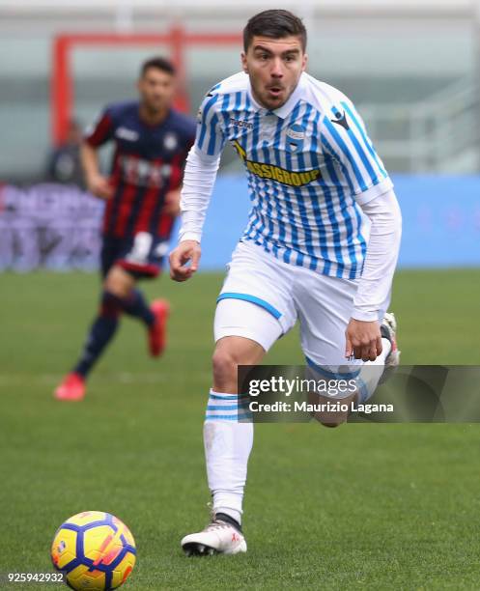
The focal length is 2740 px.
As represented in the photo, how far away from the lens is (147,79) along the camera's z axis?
63.6ft

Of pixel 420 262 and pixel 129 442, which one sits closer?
pixel 129 442

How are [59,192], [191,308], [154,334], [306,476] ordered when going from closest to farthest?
1. [306,476]
2. [154,334]
3. [191,308]
4. [59,192]

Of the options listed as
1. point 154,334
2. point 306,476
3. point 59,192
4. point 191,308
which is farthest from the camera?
point 59,192

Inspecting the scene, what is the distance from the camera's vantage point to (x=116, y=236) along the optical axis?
20797 millimetres

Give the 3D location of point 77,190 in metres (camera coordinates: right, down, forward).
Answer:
(-2.58, -1.67, 43.59)

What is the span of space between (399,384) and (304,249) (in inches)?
34.1

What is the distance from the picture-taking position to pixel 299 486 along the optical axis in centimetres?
1341

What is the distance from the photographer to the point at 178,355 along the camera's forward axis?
80.8ft

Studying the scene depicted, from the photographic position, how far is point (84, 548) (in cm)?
887

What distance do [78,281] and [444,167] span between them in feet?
46.7

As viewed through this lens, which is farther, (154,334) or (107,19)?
(107,19)

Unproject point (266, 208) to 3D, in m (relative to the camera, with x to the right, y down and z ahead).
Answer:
(0.11, -0.36, 11.33)

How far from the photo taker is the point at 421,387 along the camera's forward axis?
37.6 ft

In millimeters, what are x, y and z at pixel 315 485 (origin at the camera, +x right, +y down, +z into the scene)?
(369, 930, 13422)

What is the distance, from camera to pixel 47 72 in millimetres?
58750

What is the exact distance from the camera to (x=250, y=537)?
1108cm

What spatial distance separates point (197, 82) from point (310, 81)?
46.6 metres

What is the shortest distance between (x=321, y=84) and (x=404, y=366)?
6.24 feet

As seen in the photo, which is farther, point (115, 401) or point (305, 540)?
point (115, 401)

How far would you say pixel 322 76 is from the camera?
188 ft

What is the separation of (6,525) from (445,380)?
1949 mm

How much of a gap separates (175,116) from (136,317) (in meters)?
2.20
